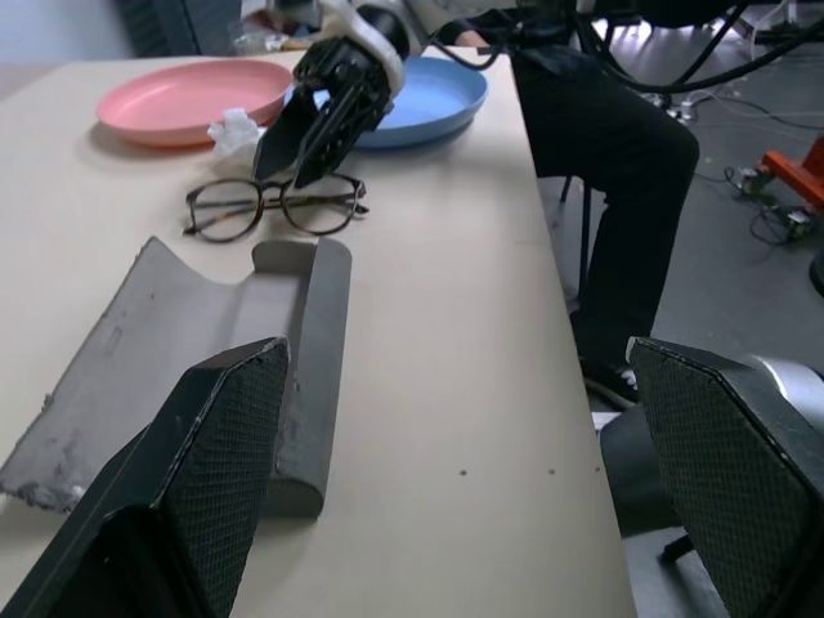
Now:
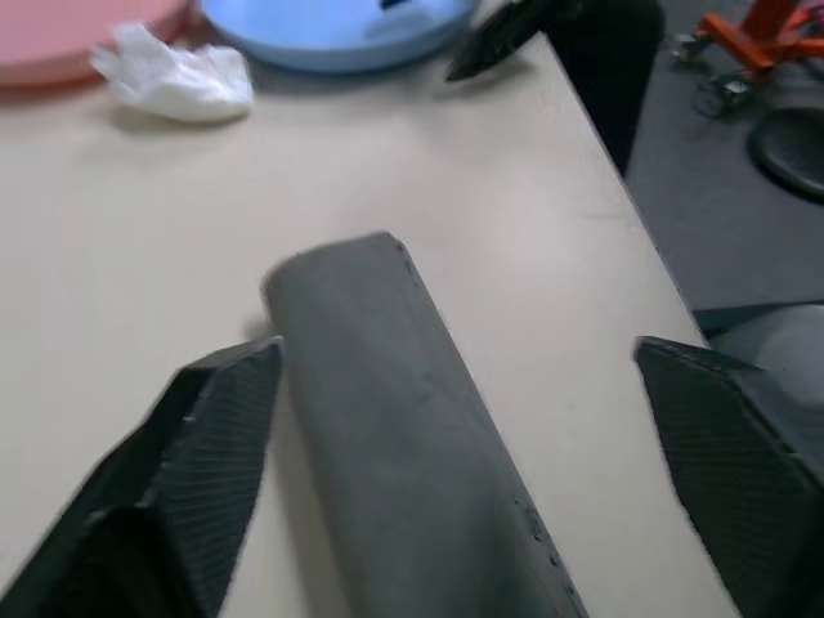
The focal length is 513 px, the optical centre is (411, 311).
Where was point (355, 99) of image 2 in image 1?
[375, 165]
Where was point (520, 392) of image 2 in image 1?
[425, 334]
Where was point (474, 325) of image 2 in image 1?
[408, 295]
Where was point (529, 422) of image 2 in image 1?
[425, 351]
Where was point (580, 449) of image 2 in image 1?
[453, 368]
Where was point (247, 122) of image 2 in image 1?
hidden
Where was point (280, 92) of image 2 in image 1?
hidden
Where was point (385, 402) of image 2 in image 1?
[320, 305]
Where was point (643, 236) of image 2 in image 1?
[550, 257]
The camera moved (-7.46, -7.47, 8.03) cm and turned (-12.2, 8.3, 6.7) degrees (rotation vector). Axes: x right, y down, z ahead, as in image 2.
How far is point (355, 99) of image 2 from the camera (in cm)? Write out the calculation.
Match in image 1: (375, 165)
Lens distortion: small
Without the rotation = (375, 165) rotated by (12.2, -8.3, -6.7) degrees = (266, 43)
Shift in x = 266 − 355 = -89 px
Pixels from centre = 266 − 411 = -145 px
Depth = (focal length × move right − pixels from centre × move ahead) / shift = (513 × (-7.46) − (-145) × 8.03) / (-89) = (-3826.98 − (-1164.35)) / (-89) = -2662.63 / (-89) = 29.9 cm
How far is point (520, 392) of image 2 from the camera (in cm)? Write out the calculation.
Match in image 1: (425, 334)
Lens distortion: small
Without the rotation = (425, 334) rotated by (12.2, -8.3, -6.7) degrees = (346, 226)
Shift in x = 346 − 520 = -174 px
Pixels from centre = 346 − 411 = -65 px
Depth = (focal length × move right − pixels from centre × move ahead) / shift = (513 × (-7.46) − (-65) × 8.03) / (-174) = (-3826.98 − (-521.95)) / (-174) = -3305.03 / (-174) = 19.0 cm
